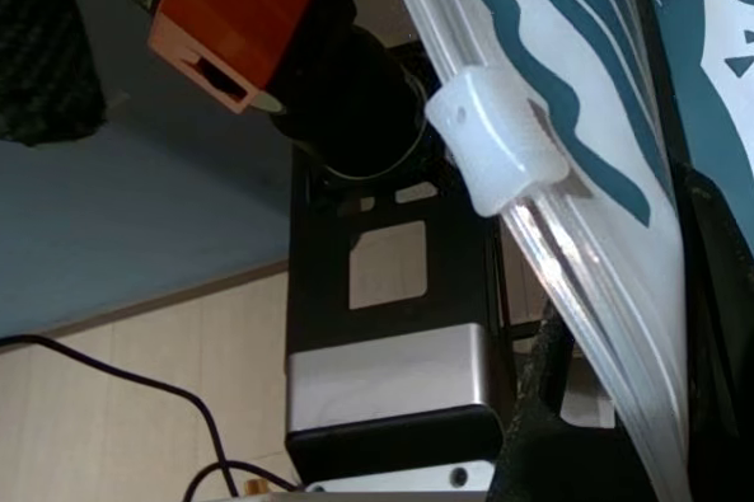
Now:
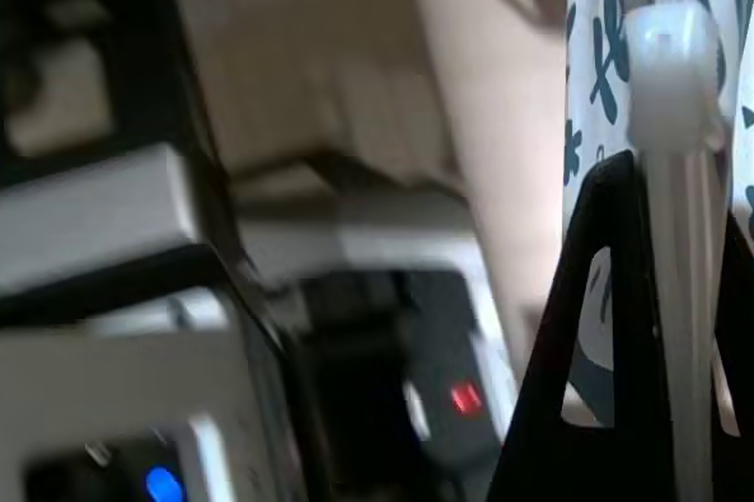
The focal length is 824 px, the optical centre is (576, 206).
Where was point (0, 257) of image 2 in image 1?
[326, 404]
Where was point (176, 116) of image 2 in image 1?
[482, 291]
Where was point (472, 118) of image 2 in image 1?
out of view
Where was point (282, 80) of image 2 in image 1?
hidden
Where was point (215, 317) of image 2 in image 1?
[491, 483]
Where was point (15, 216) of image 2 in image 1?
[344, 364]
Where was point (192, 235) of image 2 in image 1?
[482, 403]
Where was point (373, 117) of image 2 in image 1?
hidden
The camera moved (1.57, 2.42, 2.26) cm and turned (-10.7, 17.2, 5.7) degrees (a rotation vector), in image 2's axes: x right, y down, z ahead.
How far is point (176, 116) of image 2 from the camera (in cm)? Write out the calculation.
Same point in image 1: (482, 291)
Lens distortion: small
Without the rotation = (482, 291) rotated by (10.7, -17.2, -5.7) degrees = (217, 159)
Shift in y = 159 - 116 = 43 px
Pixels from centre = 159 - 206 = -47 px
Depth = (focal length * move down - pixels from centre * move ahead) / shift = (824 * 2.42 - (-47) * 2.26) / 43 = (1994.08 - (-106.22)) / 43 = 2100.3 / 43 = 48.8 cm
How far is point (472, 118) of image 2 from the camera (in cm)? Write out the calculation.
Same point in image 1: out of view, so can't triangulate
Estimated depth ≈ 30.8 cm
